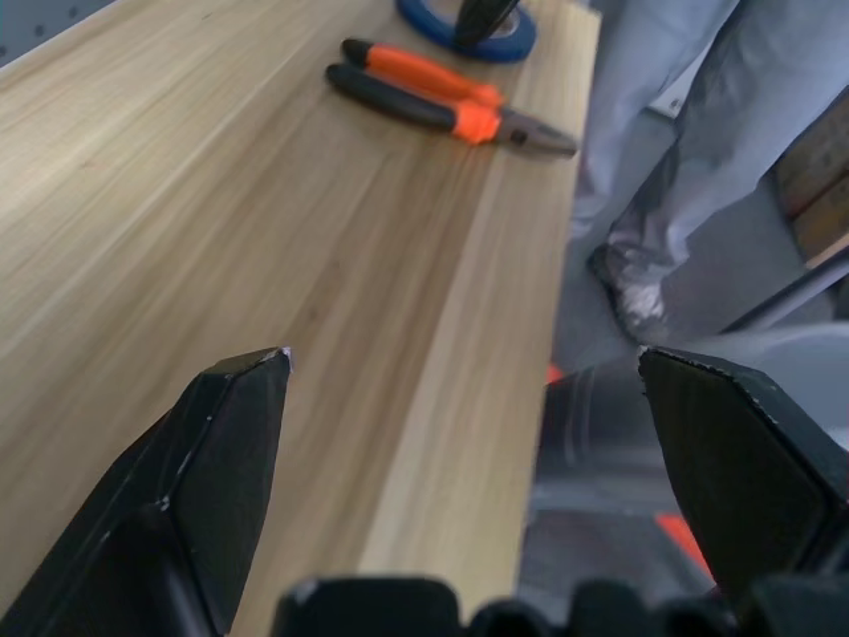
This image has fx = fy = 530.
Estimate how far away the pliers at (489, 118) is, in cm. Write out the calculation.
Actual size ≈ 15.3 cm
Opposite edges: (348, 63), (574, 151)
Size in the image = √((574 − 348)² + (151 − 63)²) = 243 px
Distance from the camera = focal length × actual size ÷ size in the image = 530 × 15.3 ÷ 243 = 33.4 cm
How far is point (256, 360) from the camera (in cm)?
9.0
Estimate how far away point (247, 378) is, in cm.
8.1
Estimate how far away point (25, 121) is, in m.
0.26
